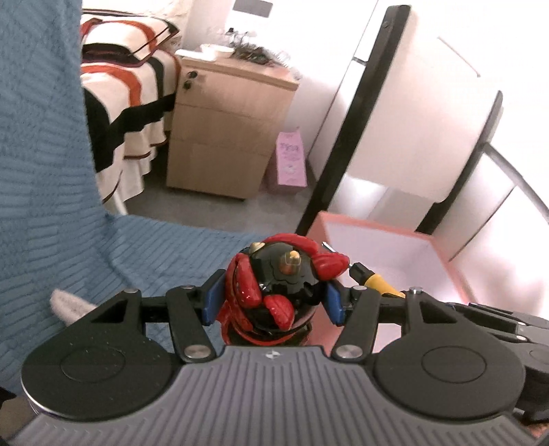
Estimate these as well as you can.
| measured depth of the wooden cabinet at (223, 130) (cm) | 91 |
| est. distance the blue textured sofa cover at (165, 247) to the pink bag at (292, 161) (cm) | 96 |
| depth at the spot at (206, 300) (cm) | 10 |
| nearest to cam (the pink bag at (292, 161)|the black pole at (347, 134)) | black pole |
| the spot at (220, 29) → the spot at (471, 231) length (cm) | 124 |
| depth order the spot at (220, 29) vs the blue textured sofa cover at (165, 247) - farther | spot at (220, 29) |
| the spot at (332, 119)/the spot at (482, 222) closer to camera | spot at (482, 222) |
